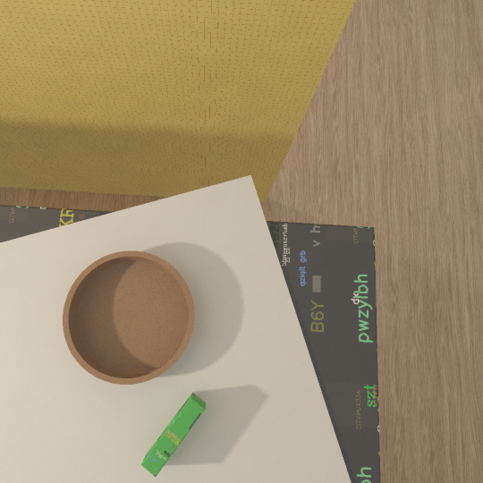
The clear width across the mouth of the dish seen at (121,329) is 4.1 inches.
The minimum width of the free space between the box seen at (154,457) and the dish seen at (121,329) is 1.1 inches.
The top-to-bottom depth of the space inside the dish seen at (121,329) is 0.8 inches.
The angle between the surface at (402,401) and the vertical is 90°.
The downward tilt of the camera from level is 77°.
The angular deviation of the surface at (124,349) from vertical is 90°.
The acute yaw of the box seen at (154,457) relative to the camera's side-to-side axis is 53°.
